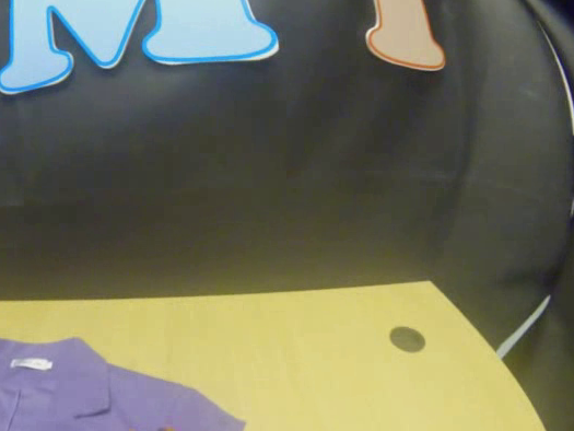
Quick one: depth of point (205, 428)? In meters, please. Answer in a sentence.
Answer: The camera sees point (205, 428) at a depth of 0.240 m.
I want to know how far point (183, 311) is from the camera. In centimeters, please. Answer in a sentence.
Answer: The camera sees point (183, 311) at a depth of 42.9 cm.
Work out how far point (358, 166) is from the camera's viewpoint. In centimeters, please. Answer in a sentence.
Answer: Measured from the camera, point (358, 166) is 46.6 cm away.
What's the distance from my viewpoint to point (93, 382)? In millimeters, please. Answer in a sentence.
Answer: The z-distance from the camera to point (93, 382) is 273 mm.
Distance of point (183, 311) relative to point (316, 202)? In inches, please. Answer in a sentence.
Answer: The estimated distance from point (183, 311) to point (316, 202) is 9.5 in.
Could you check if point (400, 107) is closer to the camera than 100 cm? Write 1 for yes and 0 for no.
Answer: 1
